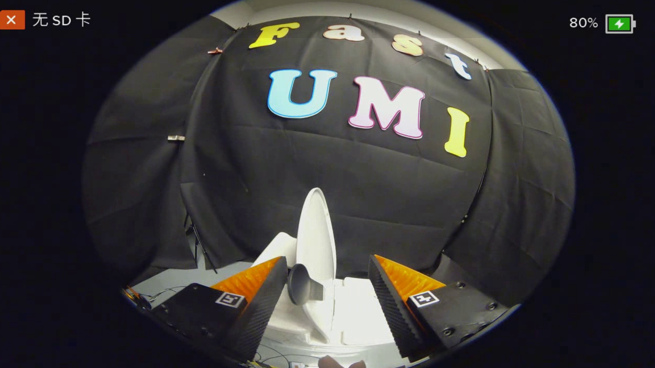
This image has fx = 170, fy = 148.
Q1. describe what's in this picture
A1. A fisheye view shows a two-finger gripper with orange and black jaws near a white object with a raised oval lid or disc, in front of a cloth backdrop with colourful letters reading "Fast UMI".

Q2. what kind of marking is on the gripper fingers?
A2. Each finger has a small square black-and-white fiducial-style marker on it.

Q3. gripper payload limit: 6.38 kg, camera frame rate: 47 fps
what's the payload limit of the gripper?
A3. The gripper's payload limit is 6.38 kg.

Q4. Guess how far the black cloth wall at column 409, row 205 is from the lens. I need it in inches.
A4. 32 inches.

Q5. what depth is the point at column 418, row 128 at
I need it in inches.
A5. 27 inches.

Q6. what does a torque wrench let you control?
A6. How tightly a fastener is turned

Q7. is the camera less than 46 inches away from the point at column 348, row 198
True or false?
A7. True.

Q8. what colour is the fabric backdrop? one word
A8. Black

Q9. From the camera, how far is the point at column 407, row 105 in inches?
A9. 27 inches.

